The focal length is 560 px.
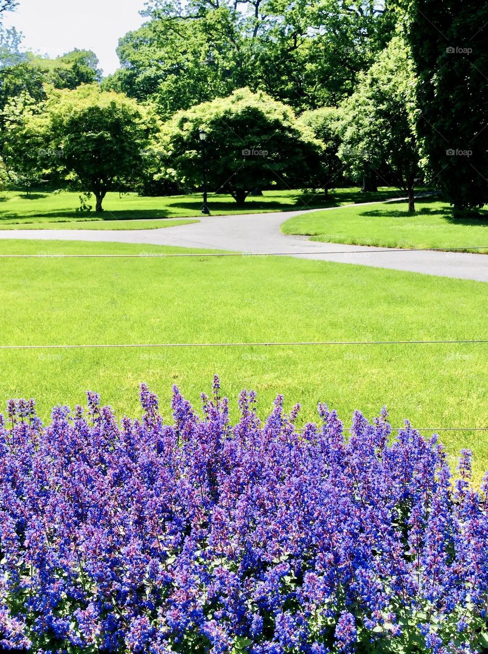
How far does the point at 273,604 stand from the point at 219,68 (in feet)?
166

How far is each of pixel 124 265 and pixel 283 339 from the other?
7.90 m

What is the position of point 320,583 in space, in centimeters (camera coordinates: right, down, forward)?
(35, 118, 258)

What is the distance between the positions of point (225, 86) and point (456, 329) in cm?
4362

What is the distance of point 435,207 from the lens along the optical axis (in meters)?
29.0

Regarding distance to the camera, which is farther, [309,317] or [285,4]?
[285,4]

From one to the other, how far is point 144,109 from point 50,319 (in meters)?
24.9

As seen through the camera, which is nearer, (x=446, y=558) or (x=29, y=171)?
(x=446, y=558)

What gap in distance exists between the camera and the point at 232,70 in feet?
156

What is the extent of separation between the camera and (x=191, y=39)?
159 ft

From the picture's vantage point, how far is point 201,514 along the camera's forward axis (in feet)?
10.4

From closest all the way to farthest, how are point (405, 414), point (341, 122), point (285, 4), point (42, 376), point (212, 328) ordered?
point (405, 414)
point (42, 376)
point (212, 328)
point (341, 122)
point (285, 4)

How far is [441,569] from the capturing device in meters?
2.72

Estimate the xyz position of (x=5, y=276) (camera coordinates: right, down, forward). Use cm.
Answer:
(-574, -121, 1348)

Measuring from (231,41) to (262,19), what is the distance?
3101mm

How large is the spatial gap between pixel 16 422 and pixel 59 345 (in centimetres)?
392

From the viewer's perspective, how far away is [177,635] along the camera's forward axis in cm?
260

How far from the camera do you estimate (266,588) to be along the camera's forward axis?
8.52 feet

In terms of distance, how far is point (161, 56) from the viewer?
5075 cm

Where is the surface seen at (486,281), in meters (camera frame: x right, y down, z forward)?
(5.19, -0.97, 11.97)

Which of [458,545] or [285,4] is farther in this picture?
[285,4]

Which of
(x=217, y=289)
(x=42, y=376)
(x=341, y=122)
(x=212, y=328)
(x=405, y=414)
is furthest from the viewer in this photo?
(x=341, y=122)

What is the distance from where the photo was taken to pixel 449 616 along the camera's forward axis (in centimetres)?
269
